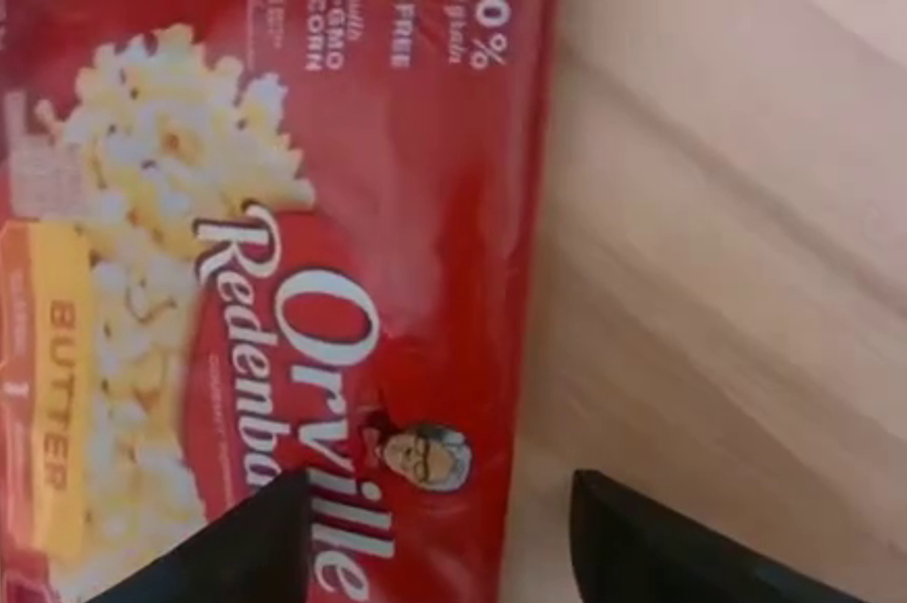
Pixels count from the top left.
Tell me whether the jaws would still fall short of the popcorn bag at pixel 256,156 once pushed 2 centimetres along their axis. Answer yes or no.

No

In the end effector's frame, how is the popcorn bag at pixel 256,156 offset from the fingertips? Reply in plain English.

In the gripper's frame, the offset from the fingertips to the popcorn bag at pixel 256,156 is 3.0 centimetres left, 5.1 centimetres up and 1.0 centimetres forward.

